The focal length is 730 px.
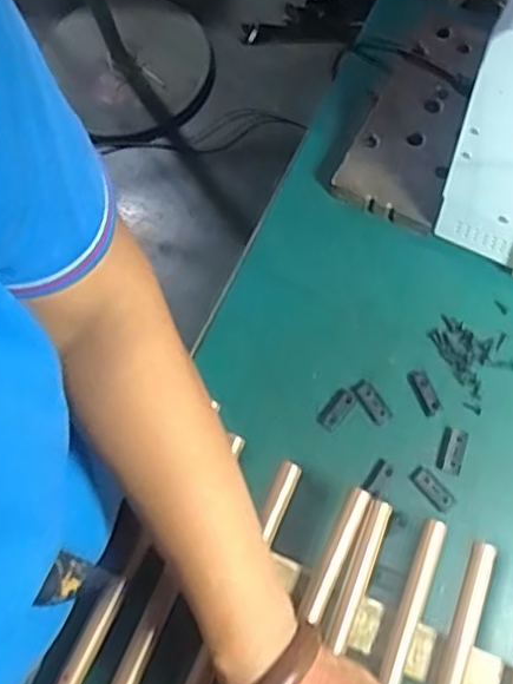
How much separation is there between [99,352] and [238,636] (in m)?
0.18

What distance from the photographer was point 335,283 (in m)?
0.65

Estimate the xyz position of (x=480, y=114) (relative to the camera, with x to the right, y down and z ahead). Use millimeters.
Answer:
(148, -149, 456)

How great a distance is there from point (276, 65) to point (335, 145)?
3.891ft

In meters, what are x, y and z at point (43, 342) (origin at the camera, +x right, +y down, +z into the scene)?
(-0.093, -0.001, 0.329)

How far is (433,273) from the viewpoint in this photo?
64.1 cm

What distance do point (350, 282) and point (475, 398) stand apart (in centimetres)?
14.6

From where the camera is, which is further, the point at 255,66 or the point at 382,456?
the point at 255,66

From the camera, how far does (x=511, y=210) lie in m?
0.54

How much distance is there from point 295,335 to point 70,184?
13.08 inches

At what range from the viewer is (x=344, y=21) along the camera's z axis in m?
1.75

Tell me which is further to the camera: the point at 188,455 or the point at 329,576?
the point at 329,576

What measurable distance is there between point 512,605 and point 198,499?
278 mm

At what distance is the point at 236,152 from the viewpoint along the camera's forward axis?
163.5 centimetres

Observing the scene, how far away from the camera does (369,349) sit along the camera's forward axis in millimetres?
623

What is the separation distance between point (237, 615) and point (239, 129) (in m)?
1.39

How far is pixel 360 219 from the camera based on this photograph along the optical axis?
2.174 feet

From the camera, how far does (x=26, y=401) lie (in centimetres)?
32.3

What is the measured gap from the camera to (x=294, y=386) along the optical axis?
0.61 metres

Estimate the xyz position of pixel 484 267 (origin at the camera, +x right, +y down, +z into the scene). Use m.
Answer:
(0.203, -0.067, 0.633)

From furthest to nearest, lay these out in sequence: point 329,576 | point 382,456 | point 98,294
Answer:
point 382,456 > point 329,576 > point 98,294

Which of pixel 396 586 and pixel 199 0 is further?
pixel 199 0

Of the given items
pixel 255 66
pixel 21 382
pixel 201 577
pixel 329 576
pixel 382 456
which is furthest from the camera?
pixel 255 66
